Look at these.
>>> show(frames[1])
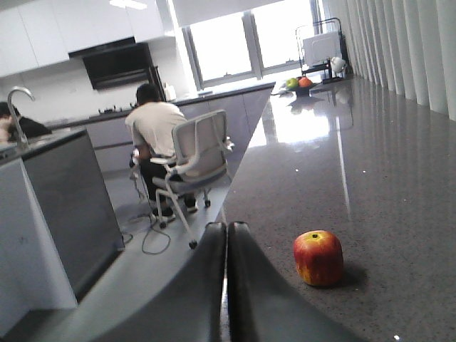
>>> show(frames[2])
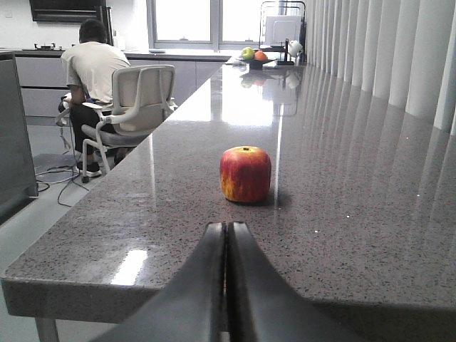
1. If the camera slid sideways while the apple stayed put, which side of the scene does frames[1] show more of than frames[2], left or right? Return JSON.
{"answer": "left"}
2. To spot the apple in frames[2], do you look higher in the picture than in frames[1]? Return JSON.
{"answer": "yes"}
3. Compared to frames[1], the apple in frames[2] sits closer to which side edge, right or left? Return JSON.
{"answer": "left"}
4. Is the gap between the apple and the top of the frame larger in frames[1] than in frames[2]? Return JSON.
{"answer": "yes"}
